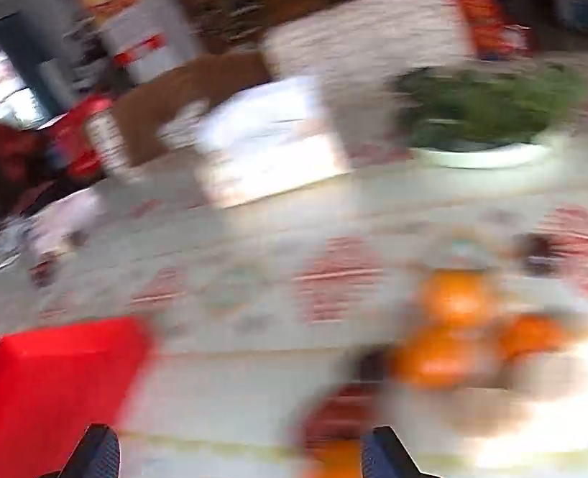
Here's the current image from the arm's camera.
Question: which one closer to camera, the spot at pixel (300, 56) or the spot at pixel (157, 408)?
1. the spot at pixel (157, 408)
2. the spot at pixel (300, 56)
Answer: 1

Question: how far away is the spot at pixel (515, 139) from the camera in this shot
1. 22.1 inches
2. 13.2 inches
Answer: 2

Question: Find the depth of the spot at pixel (142, 343).
1. 23.7 inches
2. 12.7 inches
3. 44.2 inches
Answer: 2

Question: Is it the case that the spot at pixel (16, 157) lies farther from the camera than the spot at pixel (182, 38)?
1. Yes
2. No
Answer: 1

Question: How far is the spot at pixel (203, 94) from me, looking through this camera?
1. 68.1 inches
2. 224.3 inches
3. 37.5 inches
4. 123.6 inches
Answer: 3

